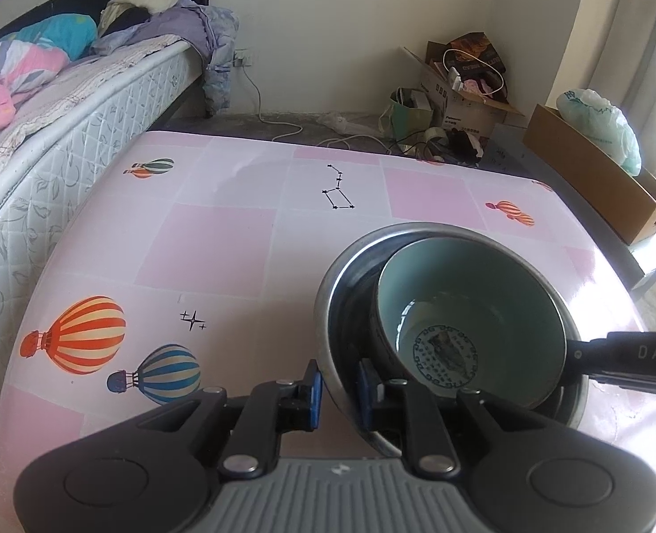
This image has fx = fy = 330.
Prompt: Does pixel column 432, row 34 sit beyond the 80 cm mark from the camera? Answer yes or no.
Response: yes

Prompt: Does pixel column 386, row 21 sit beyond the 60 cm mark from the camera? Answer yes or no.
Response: yes

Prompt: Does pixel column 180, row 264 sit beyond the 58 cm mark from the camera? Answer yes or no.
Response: no

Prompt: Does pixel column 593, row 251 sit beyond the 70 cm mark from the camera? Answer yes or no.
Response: no

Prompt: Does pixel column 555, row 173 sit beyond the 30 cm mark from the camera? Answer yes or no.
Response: yes

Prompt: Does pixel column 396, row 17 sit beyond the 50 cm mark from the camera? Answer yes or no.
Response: yes

